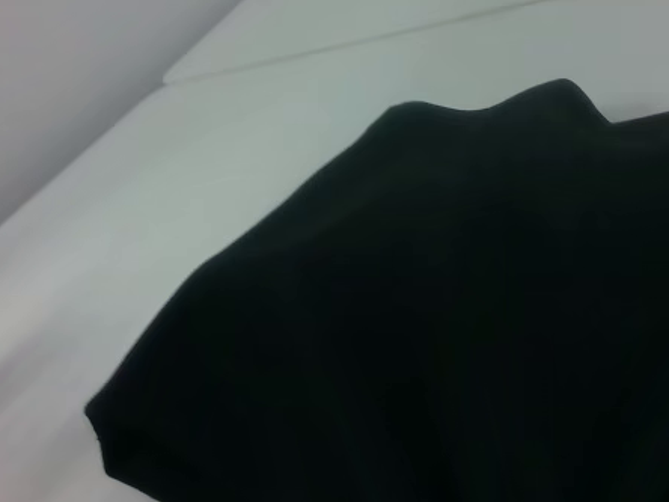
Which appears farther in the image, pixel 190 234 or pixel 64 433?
pixel 190 234

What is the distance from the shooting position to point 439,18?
596 millimetres

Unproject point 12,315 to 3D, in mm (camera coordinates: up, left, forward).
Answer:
(-43, 214, 614)

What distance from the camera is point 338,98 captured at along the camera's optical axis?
587 millimetres

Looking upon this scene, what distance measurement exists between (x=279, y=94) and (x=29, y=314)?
23.1 cm

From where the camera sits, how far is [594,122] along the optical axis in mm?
366

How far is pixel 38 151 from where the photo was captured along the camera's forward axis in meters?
0.884

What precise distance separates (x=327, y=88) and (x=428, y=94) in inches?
4.67

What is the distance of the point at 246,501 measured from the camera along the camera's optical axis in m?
0.312

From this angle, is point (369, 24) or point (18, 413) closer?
point (18, 413)

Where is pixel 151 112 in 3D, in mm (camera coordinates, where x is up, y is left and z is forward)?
(126, 166, 826)

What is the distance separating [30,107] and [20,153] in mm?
44

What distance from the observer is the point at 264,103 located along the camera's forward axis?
66.7 centimetres

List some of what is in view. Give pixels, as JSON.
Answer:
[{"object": "shirt", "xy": [528, 344]}]

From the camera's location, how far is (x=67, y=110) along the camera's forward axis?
35.23 inches

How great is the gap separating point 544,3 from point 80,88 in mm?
532

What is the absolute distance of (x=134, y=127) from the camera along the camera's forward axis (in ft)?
2.684

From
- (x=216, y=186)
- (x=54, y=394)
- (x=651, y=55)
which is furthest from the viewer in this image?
(x=216, y=186)
